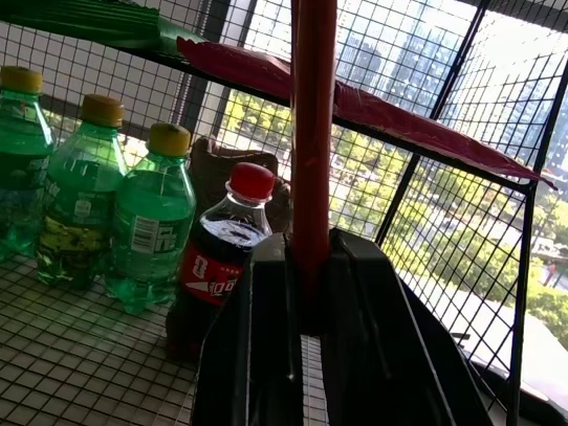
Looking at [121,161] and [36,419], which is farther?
[121,161]

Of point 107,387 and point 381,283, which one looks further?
point 107,387

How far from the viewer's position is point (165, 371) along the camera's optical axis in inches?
11.72

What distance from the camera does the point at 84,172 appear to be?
1.004 ft

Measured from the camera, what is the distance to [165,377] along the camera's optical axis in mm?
292

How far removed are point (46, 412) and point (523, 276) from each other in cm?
25.9

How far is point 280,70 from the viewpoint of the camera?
6.64 inches

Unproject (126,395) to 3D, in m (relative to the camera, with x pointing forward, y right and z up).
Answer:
(0.265, -0.102, -0.118)

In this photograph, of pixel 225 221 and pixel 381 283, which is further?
pixel 225 221

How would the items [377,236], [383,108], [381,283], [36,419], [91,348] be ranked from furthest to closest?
[377,236]
[91,348]
[36,419]
[383,108]
[381,283]

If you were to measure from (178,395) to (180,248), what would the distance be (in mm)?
109

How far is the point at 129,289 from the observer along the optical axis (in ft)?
1.088

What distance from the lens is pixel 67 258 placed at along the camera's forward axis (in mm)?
327

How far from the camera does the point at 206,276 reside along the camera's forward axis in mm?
279

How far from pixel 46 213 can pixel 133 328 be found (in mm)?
114

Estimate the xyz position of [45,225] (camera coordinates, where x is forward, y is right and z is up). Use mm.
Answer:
(319, -189, -10)

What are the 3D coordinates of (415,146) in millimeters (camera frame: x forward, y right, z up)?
(183, 57, 29)

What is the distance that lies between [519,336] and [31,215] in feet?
1.161

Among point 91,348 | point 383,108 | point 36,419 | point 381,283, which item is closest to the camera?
point 381,283

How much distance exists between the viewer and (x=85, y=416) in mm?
241

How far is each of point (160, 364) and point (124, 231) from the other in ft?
0.335

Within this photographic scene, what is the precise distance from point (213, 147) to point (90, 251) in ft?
0.634

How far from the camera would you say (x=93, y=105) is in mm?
302
